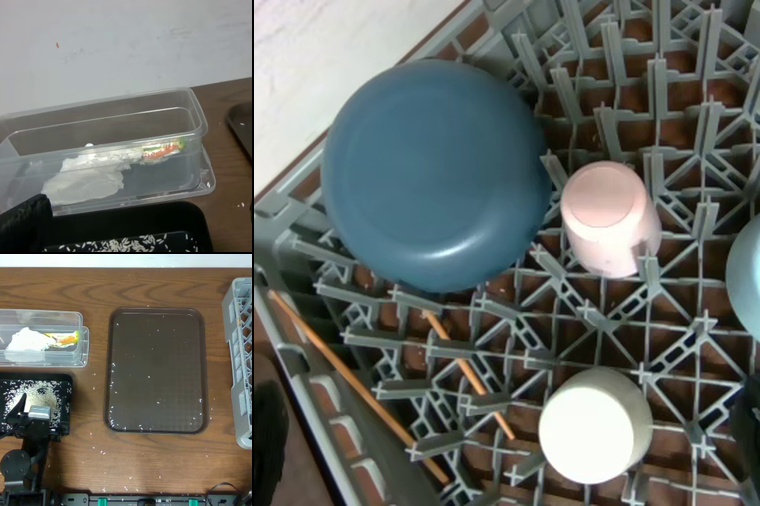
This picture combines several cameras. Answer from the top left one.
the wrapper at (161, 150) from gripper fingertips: 17.1 centimeters
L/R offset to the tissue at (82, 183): 8.9 centimeters left
